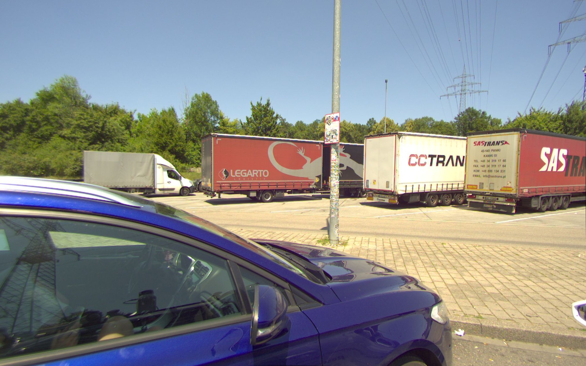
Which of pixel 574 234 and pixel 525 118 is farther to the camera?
pixel 525 118

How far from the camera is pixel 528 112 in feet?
125

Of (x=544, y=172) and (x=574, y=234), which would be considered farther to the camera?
(x=544, y=172)

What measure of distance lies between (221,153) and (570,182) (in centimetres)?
2038

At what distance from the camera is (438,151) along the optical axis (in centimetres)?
1751

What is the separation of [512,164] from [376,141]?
21.1 feet

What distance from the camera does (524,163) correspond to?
48.0 ft

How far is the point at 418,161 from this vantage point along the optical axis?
54.8 feet

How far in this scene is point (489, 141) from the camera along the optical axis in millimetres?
15187

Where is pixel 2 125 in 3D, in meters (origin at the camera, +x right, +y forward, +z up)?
(-36.17, 37.10, 7.14)

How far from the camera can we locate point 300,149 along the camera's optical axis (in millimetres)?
20172

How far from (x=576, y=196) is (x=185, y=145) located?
37.7 meters

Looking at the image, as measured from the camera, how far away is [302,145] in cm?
2031

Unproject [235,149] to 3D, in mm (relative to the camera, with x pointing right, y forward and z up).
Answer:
(-3590, 17953, 2043)

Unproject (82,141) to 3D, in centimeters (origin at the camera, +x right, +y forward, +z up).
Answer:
(-2484, 3509, 486)

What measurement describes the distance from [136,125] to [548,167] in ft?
151

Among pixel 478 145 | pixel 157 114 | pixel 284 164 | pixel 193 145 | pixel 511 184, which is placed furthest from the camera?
pixel 193 145

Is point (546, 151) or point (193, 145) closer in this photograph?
point (546, 151)

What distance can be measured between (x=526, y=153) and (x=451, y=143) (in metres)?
4.01

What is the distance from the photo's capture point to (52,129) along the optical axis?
4282cm

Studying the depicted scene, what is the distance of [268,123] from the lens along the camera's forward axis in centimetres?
4371

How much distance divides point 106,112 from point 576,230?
171 feet

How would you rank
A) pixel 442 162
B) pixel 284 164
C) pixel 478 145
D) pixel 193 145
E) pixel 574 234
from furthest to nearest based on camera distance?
pixel 193 145, pixel 284 164, pixel 442 162, pixel 478 145, pixel 574 234
